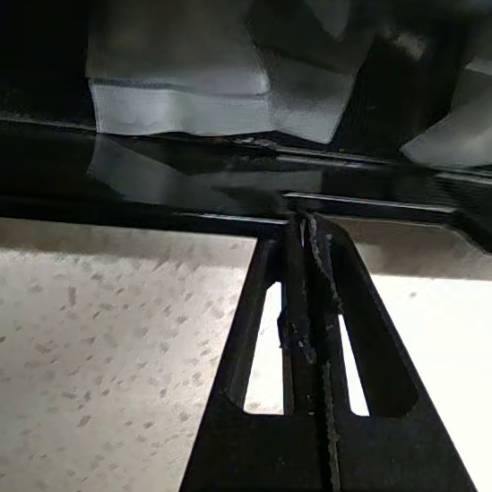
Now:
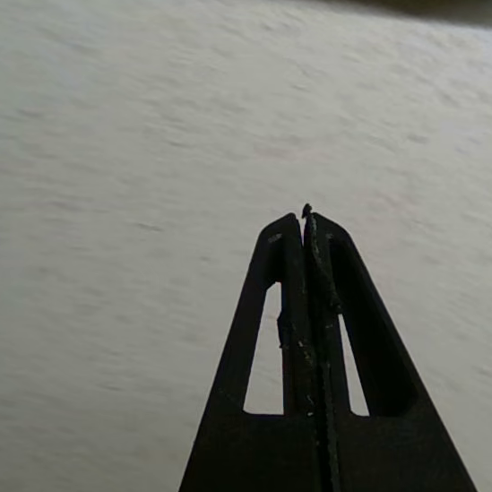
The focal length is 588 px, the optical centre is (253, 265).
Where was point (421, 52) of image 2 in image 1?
hidden
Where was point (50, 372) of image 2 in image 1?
out of view
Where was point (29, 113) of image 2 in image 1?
out of view
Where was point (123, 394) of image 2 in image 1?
out of view
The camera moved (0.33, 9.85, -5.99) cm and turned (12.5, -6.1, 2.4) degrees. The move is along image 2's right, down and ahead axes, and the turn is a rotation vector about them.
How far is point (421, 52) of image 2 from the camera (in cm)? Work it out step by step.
In image 1: hidden, so can't triangulate
Depth by eye ≈ 24.0 cm
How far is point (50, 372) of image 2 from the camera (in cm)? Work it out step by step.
In image 1: out of view, so can't triangulate
Depth by eye ≈ 25.1 cm
